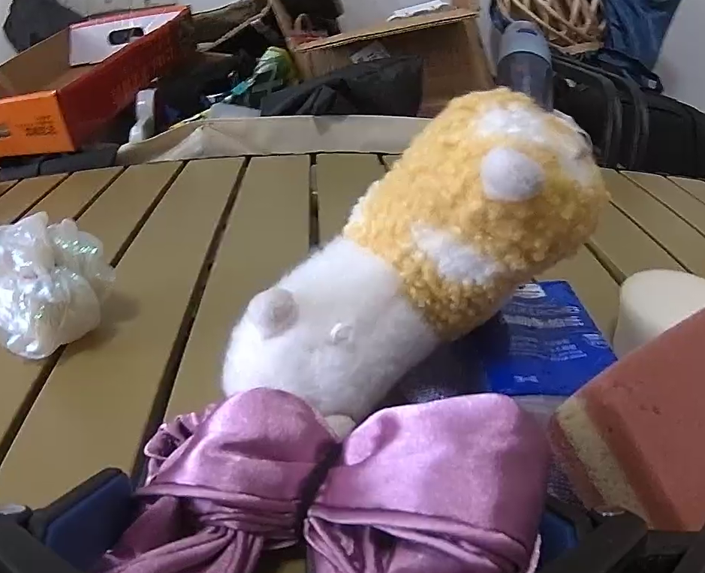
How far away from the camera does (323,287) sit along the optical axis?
16.6 centimetres

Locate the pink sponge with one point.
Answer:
[691, 416]

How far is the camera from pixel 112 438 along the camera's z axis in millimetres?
185

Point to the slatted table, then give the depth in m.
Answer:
(240,228), 0.353 m

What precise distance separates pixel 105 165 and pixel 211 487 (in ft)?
1.626

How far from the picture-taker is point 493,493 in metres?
0.100

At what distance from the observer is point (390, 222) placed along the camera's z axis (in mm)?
165

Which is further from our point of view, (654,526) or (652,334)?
(652,334)

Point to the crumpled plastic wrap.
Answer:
[37, 288]

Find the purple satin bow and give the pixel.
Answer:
[338,484]

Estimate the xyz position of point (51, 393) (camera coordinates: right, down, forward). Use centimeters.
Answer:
(-12.5, 4.3, 20.5)

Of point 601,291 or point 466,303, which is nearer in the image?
point 466,303

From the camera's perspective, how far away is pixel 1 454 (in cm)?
17.6

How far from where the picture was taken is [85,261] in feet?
0.739

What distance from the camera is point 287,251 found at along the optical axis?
0.323m

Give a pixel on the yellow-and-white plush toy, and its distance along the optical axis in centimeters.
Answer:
[428, 258], 15.6 centimeters

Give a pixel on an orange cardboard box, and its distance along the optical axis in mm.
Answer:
[52, 101], 483 mm

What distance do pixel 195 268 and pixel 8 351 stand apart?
0.372 ft

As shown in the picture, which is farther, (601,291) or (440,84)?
(440,84)

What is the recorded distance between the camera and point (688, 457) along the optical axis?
11.8 centimetres

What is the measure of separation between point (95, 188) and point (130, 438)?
326 mm

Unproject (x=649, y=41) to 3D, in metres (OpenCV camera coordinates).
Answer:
(0.506, -0.424, 0.790)

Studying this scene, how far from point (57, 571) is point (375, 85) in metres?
0.528
